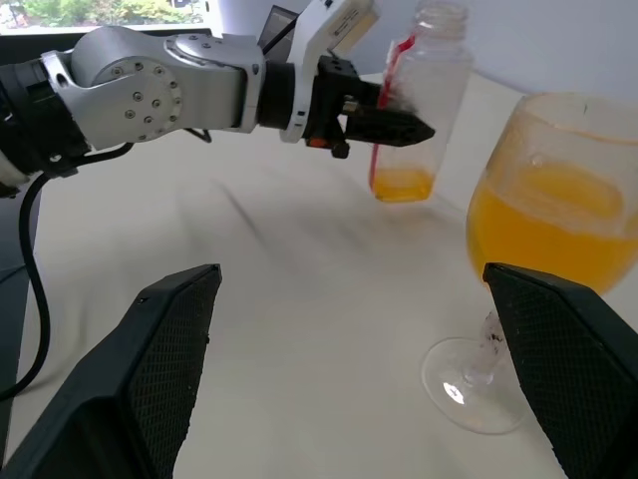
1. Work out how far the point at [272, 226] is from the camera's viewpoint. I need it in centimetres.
37.5 centimetres
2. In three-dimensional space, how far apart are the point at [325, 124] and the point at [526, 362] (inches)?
9.7 inches
